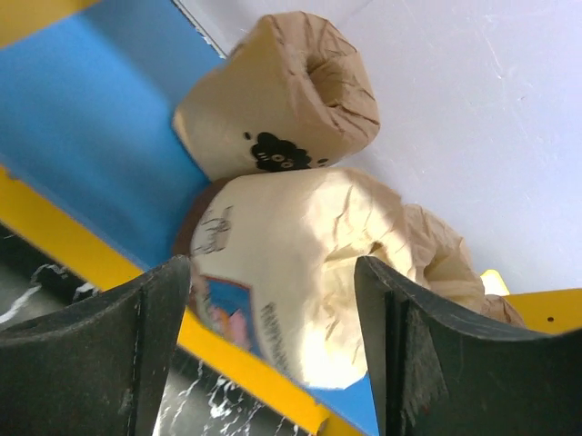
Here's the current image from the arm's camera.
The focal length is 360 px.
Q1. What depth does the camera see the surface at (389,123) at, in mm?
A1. 542

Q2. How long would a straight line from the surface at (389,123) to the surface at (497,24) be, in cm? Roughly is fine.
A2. 18

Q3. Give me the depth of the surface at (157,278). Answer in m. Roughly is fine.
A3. 0.11

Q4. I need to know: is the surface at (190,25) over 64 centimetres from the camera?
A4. No

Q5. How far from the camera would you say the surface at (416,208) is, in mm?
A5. 268

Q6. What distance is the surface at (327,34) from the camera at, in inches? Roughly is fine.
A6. 9

